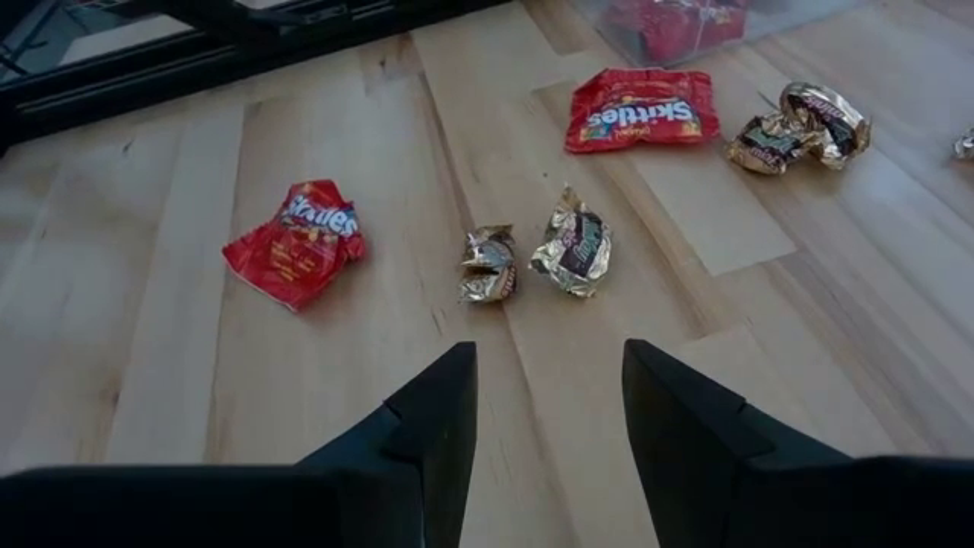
Query: If this photo were rotated 90 degrees clockwise, would the red candy packet at (289, 258) end up below or above the gold-and-dark wrapper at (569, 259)?
A. above B. below
Result: A
Query: Would 'it's to the left of the red candy packet at (289, 258)' be a correct hint for locating the gold-and-dark wrapper in this photo?
A. no B. yes
Result: A
